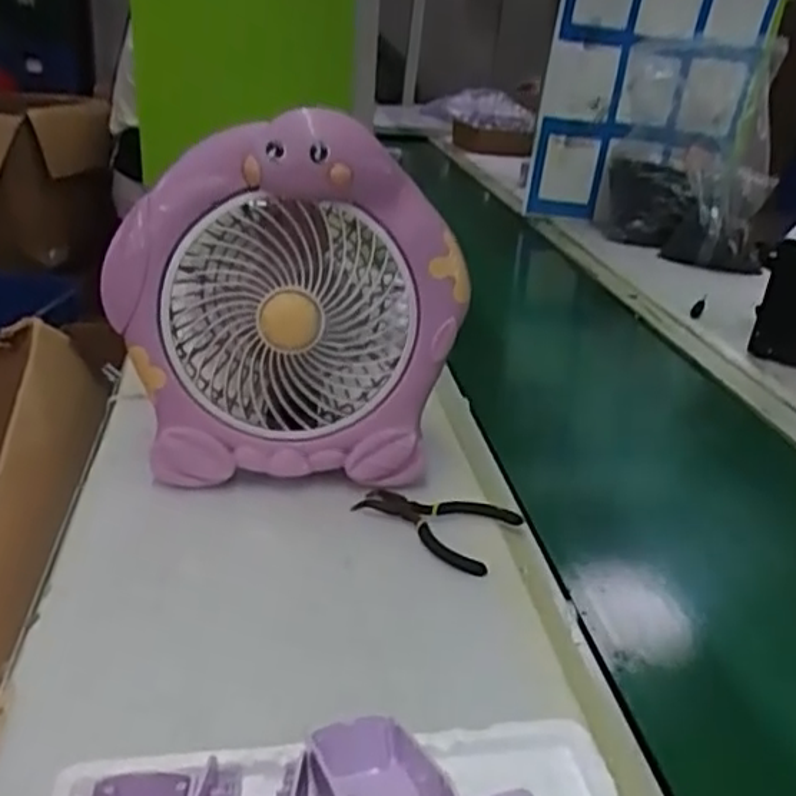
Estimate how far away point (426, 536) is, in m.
0.620
